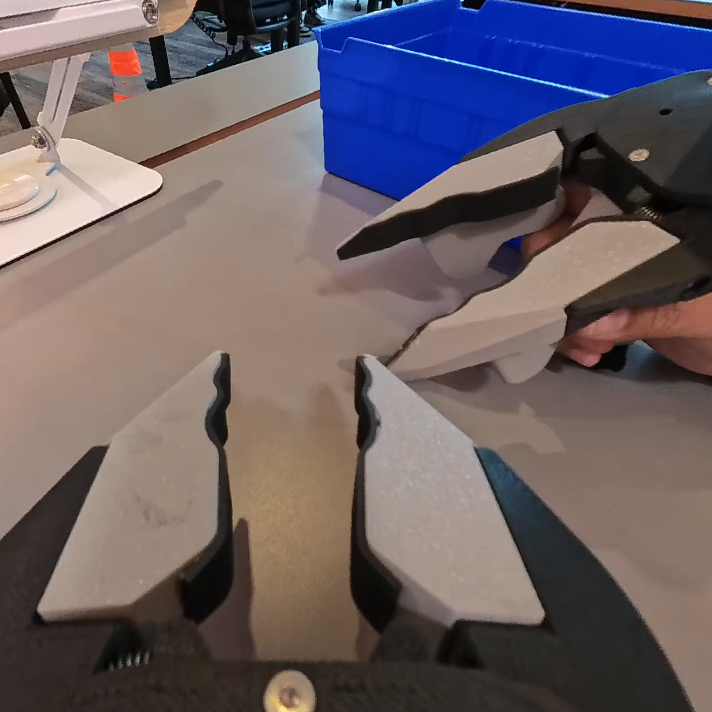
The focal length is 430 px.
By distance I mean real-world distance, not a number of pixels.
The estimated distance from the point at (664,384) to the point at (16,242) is 42.7 cm.
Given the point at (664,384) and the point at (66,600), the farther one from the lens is the point at (664,384).
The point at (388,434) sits 9.7 cm from the camera.
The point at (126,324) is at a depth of 25.1 cm.
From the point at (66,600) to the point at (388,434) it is 6.7 cm.
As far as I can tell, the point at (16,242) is 29.3 cm from the camera.
